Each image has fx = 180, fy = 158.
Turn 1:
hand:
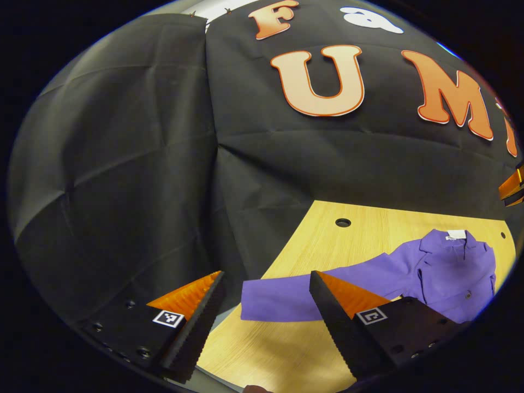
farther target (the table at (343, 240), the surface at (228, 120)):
the surface at (228, 120)
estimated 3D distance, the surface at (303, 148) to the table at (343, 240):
40.1 centimetres
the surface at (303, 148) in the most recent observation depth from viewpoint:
63.1 centimetres
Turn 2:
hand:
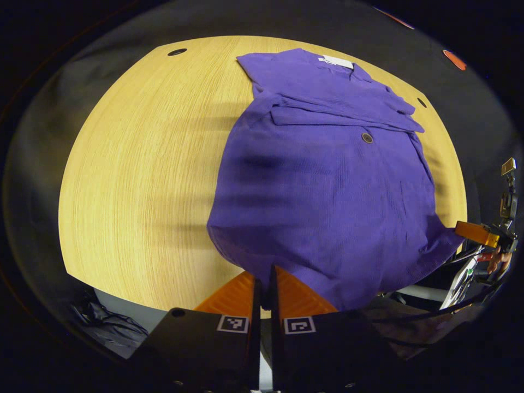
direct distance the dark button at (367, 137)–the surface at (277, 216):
22.2 centimetres
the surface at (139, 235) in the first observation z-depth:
47.2 centimetres
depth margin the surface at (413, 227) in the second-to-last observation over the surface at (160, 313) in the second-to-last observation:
38.0 centimetres
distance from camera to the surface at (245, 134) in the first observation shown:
72.2 centimetres
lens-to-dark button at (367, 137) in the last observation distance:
25.1 centimetres
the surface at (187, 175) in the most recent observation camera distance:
22.2 centimetres
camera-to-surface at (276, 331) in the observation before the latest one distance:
23.6 centimetres
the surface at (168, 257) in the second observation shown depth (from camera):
19.9 centimetres
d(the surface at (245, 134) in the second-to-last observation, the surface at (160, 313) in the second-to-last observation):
76.2 centimetres
